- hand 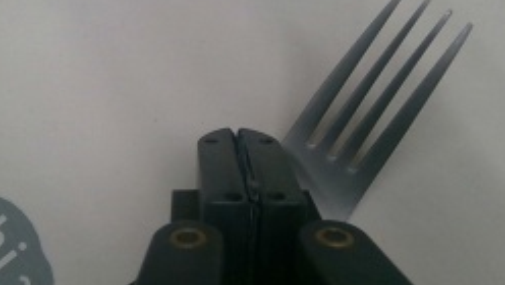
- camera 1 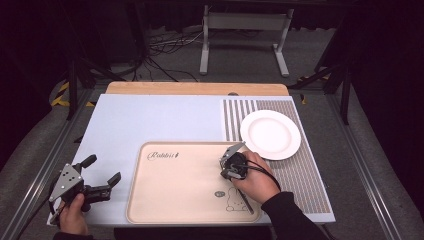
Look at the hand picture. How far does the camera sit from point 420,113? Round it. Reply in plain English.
The camera is 12 centimeters from point 420,113.

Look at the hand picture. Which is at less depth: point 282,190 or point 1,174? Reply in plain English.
Point 282,190 sits closer.

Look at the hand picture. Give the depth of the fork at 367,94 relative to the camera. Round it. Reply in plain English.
Its depth is about 12 centimeters.

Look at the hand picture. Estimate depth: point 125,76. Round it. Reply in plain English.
About 12 centimeters.

